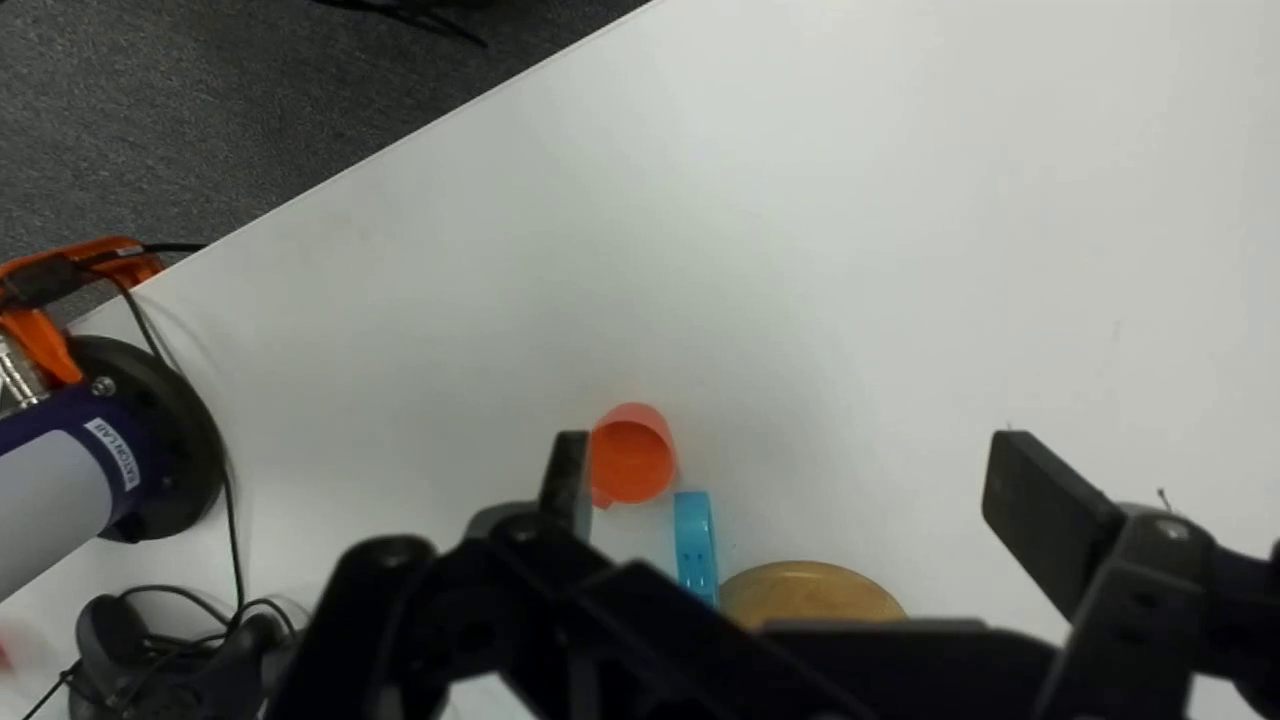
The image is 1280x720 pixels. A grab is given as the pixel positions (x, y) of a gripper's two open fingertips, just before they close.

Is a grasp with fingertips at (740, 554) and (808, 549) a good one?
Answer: No

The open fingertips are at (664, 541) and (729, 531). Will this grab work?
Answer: Yes

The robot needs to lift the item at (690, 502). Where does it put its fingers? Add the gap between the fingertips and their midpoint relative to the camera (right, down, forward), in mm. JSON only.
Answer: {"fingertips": [[662, 529], [727, 525]], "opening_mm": 43, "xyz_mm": [34, 110, 487]}

